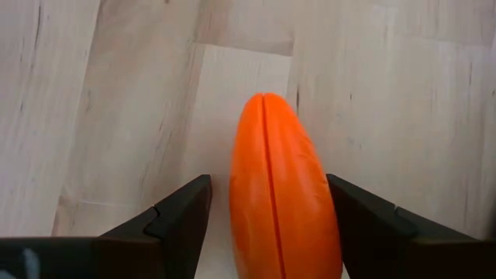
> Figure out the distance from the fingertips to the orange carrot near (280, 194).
about 27 millimeters
